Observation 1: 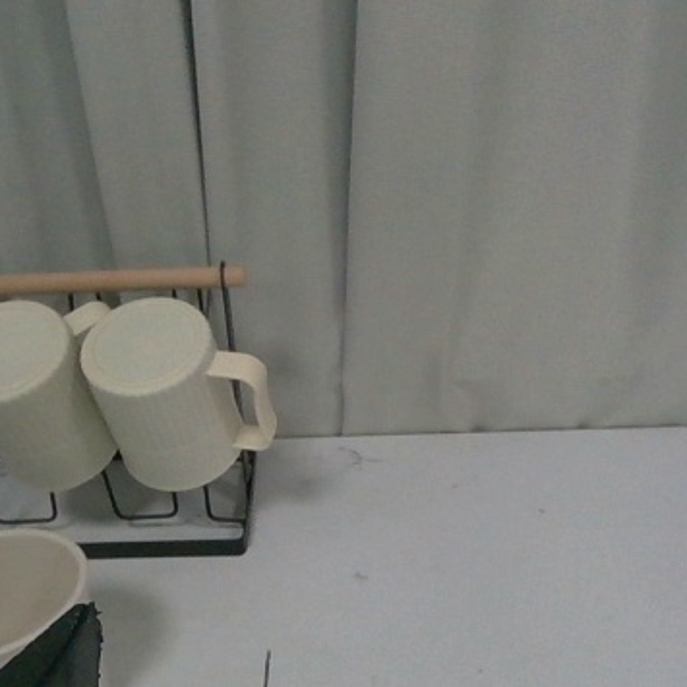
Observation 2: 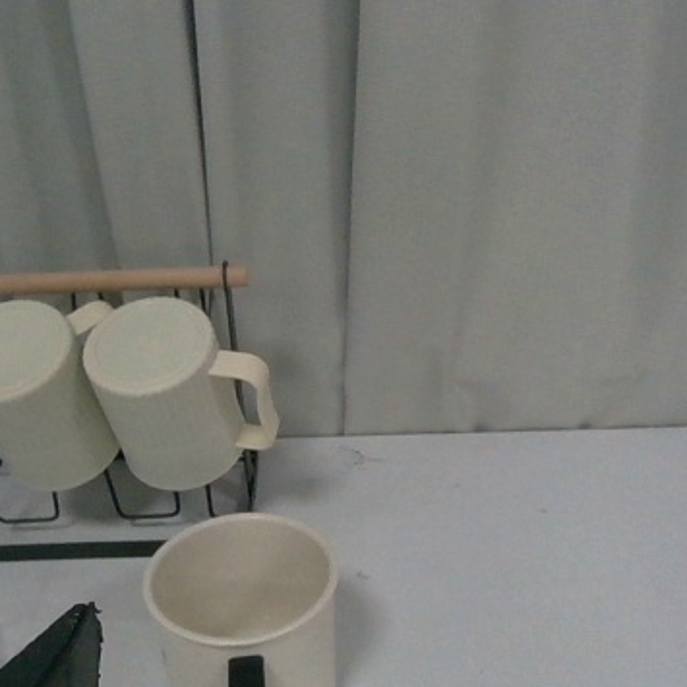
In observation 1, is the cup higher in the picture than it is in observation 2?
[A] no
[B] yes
[B] yes
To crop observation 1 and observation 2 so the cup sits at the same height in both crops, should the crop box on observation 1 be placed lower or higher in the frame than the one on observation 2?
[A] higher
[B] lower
[A] higher
